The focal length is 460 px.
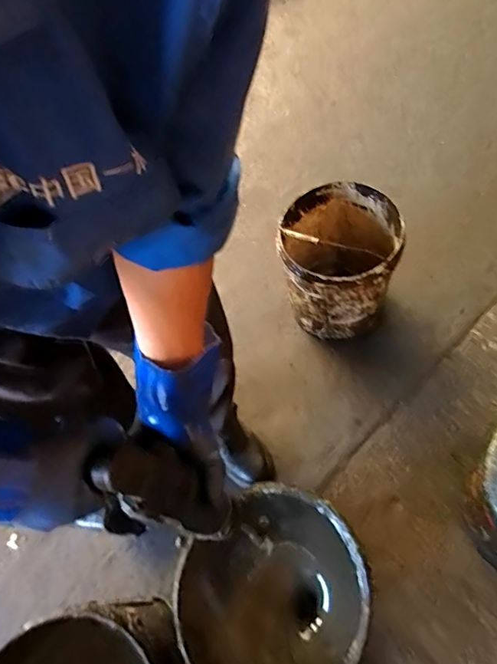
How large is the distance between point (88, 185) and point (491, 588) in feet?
4.015

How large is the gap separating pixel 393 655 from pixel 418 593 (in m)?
0.126

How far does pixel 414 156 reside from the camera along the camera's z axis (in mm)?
1671

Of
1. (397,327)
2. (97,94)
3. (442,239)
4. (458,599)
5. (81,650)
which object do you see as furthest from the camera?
(442,239)

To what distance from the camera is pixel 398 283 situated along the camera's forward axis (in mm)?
1522

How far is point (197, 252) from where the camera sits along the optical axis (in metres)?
0.382

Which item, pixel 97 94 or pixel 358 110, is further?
pixel 358 110

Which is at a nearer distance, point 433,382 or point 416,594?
point 416,594

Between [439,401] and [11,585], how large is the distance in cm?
113.8

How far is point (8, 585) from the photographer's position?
47.75 inches

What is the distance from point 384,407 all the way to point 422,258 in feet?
1.872

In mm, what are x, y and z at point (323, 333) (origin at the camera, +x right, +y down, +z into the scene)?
(222, -1, 1328)

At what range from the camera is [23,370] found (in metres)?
0.699

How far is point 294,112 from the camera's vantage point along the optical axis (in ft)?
5.913

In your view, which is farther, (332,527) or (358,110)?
(358,110)

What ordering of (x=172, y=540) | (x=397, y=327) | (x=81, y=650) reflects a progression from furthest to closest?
(x=397, y=327) → (x=172, y=540) → (x=81, y=650)

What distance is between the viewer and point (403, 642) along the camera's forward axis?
1.044 m

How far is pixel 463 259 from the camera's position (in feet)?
4.774

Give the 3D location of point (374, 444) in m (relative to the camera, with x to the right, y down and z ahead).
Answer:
(0.334, 0.284, 1.218)

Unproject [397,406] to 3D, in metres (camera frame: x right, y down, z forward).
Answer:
(0.409, 0.197, 1.255)

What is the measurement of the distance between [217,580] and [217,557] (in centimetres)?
4.3

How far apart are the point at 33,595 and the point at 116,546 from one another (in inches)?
8.26

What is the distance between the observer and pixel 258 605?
82.7 centimetres
